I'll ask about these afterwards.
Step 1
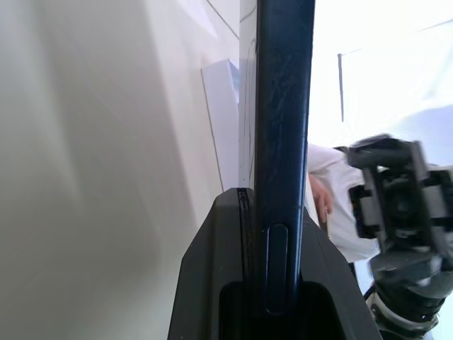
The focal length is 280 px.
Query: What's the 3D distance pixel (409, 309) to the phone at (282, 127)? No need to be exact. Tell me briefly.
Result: Approximately 279 millimetres.
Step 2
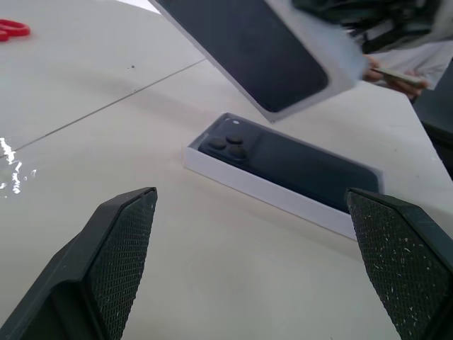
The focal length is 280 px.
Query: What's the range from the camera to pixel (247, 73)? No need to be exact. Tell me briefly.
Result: Roughly 186 millimetres.
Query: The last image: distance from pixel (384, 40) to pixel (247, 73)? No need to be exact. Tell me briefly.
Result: About 95 millimetres, straight-line.
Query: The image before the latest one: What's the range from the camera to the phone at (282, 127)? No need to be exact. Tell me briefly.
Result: Maybe 54 millimetres.
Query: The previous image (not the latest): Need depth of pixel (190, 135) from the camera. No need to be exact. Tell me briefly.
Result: Approximately 180 millimetres.
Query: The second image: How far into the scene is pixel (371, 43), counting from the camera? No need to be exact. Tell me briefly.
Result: About 186 millimetres from the camera.
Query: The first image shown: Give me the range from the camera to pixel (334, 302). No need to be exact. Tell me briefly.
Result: Close to 55 millimetres.
